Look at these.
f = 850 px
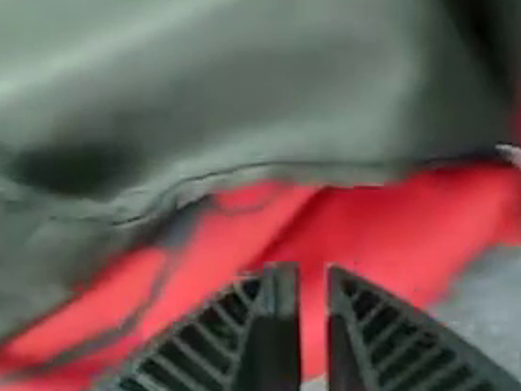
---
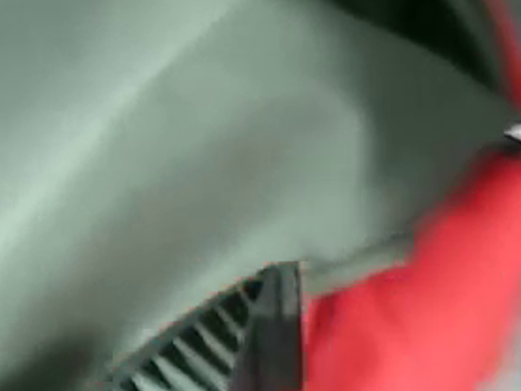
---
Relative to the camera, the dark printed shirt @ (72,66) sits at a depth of 160 mm.
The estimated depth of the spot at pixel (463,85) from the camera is 170 mm.
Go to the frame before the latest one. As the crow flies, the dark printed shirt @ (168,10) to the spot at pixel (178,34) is 7 mm.
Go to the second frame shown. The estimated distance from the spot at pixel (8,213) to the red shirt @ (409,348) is 81 mm.
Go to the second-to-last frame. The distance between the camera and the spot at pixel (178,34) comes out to 193 mm.
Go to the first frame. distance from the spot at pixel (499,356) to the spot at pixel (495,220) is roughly 45 mm
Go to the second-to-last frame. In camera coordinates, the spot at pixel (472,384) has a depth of 101 mm.
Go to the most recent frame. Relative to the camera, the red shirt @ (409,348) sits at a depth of 170 mm.
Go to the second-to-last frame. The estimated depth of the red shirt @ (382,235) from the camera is 216 mm.
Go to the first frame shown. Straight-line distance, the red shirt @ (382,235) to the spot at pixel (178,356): 113 mm.
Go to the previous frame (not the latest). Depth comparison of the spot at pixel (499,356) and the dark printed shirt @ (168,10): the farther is the spot at pixel (499,356).
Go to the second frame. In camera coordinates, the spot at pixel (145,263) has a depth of 160 mm.
